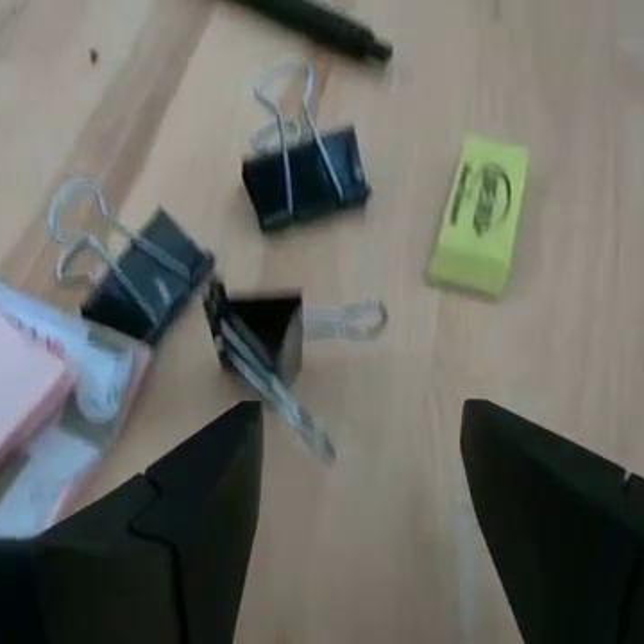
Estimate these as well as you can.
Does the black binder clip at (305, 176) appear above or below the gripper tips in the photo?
In the photo, the black binder clip at (305, 176) is above the gripper tips.
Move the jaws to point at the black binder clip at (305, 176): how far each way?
Getting the TCP in line with the black binder clip at (305, 176) takes 0.4 inches left and 1.5 inches up.
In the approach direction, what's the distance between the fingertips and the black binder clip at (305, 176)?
Counting only the direction the gripper points, the black binder clip at (305, 176) is ahead of the jaw tips by 2.7 inches.
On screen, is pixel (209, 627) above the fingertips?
No.
